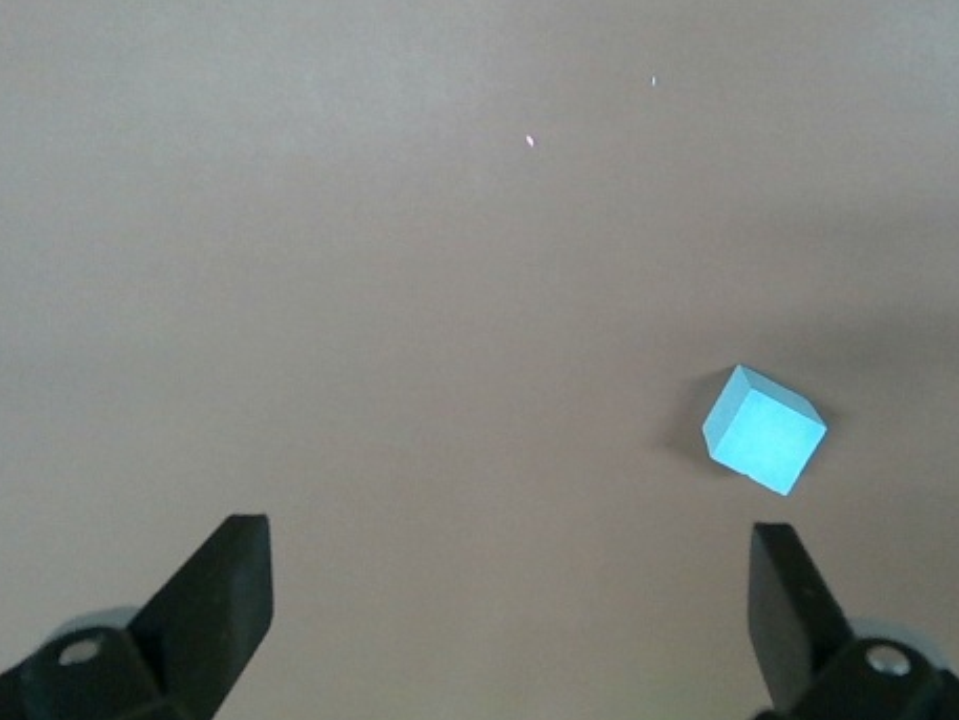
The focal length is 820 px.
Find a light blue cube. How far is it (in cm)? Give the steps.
Location: (762, 431)
Edge pixels: (712, 402), (810, 458)
Span in pixels = √((810 − 712)² + (458 − 402)²) = 113 px
Actual span ≈ 8.1 cm
Distance = focal length × actual span / span in pixels = 820 × 8.1 / 113 = 58.8 cm
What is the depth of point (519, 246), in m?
0.62
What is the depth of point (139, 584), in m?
0.68
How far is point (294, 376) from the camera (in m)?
0.64
